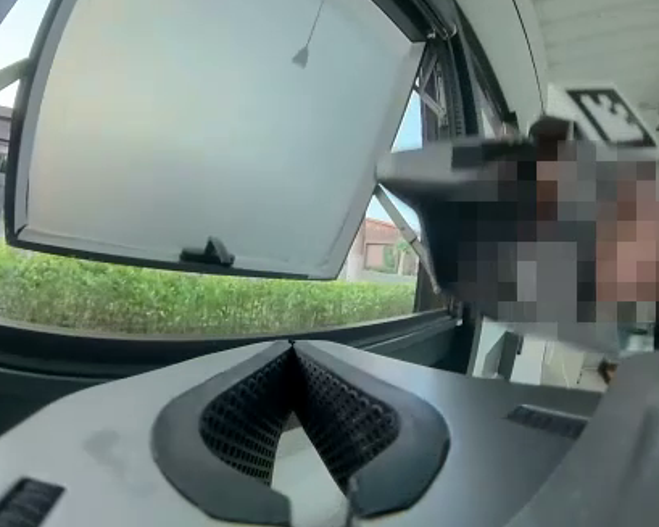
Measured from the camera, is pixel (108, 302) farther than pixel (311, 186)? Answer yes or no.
yes
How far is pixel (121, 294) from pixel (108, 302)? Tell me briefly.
Pixel (121, 294) and pixel (108, 302) are 7.4 cm apart.
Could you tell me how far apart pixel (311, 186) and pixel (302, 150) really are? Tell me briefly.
The segment joining pixel (311, 186) and pixel (302, 150) has a length of 9.2 cm.
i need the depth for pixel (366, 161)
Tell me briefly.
In this image, the depth of pixel (366, 161) is roughly 63.9 cm.
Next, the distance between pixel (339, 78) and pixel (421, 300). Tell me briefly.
Measured point to point, pixel (339, 78) and pixel (421, 300) are 56.2 cm apart.
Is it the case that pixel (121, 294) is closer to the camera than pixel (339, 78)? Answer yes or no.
no
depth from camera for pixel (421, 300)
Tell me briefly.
Seen from the camera, pixel (421, 300) lies at a depth of 58.0 cm.
